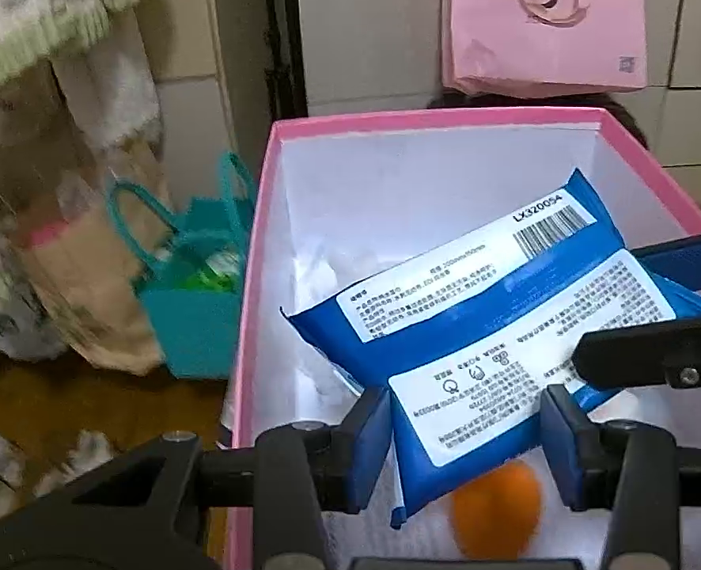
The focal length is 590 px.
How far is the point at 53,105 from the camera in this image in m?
1.062

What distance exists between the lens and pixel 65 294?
3.010 feet

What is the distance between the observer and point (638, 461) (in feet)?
0.285

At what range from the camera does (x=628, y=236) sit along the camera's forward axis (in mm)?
310

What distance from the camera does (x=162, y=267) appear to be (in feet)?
3.121

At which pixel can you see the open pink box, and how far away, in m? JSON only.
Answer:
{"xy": [256, 279], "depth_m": 0.236}

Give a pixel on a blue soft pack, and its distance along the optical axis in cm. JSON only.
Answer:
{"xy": [487, 326], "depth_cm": 17.7}

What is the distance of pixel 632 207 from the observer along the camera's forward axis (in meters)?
0.303

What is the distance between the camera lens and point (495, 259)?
0.187 meters

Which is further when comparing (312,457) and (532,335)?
(532,335)

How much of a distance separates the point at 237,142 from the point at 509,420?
1.103m

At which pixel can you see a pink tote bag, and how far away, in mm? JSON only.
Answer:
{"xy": [542, 9], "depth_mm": 792}

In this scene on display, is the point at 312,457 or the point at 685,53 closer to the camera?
the point at 312,457

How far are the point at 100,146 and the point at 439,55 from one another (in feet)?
2.117

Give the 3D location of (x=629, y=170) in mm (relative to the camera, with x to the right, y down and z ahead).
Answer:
(156, -65, 303)

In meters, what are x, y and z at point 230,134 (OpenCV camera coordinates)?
(-0.251, -0.299, 1.162)

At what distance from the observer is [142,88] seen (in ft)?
3.411

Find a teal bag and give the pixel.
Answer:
[195,279]

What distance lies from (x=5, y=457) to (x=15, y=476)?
0.041 metres

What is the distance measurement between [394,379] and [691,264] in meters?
0.103

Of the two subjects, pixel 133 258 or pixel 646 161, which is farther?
pixel 133 258
